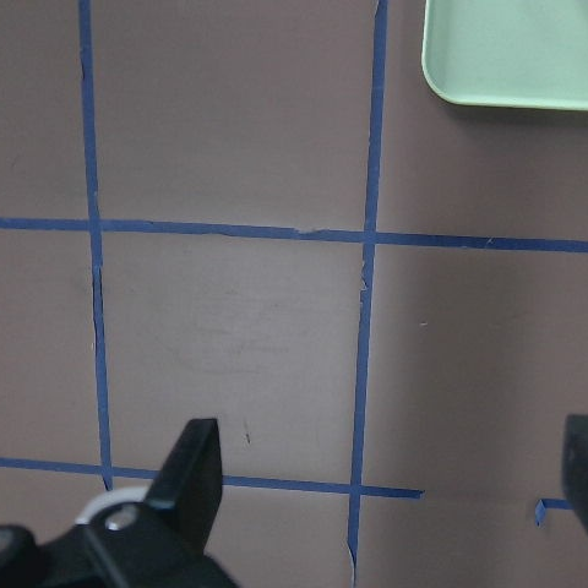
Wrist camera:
I want to touch the tray at pixel x=531, y=54. How should I move, in my own frame?
A: 4.8 inches right, 6.3 inches down, 12.8 inches forward
B: 4.8 inches left, 6.3 inches down, 12.8 inches forward
C: 4.8 inches left, 6.3 inches up, 12.8 inches forward
D: 4.8 inches right, 6.3 inches up, 12.8 inches forward
D
